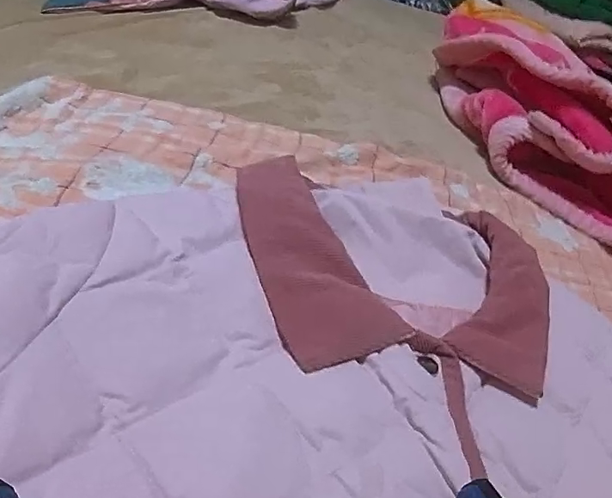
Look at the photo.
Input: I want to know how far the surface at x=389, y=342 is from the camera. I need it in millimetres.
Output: 291
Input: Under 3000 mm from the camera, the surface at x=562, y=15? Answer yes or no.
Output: Yes
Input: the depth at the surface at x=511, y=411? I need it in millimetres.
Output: 284
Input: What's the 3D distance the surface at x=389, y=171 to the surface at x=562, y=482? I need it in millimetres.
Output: 329
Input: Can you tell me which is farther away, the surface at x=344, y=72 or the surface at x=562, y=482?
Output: surface at x=344, y=72
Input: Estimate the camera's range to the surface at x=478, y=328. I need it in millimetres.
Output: 323
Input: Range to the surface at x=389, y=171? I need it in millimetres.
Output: 507
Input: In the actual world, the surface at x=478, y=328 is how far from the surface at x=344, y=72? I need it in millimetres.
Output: 537
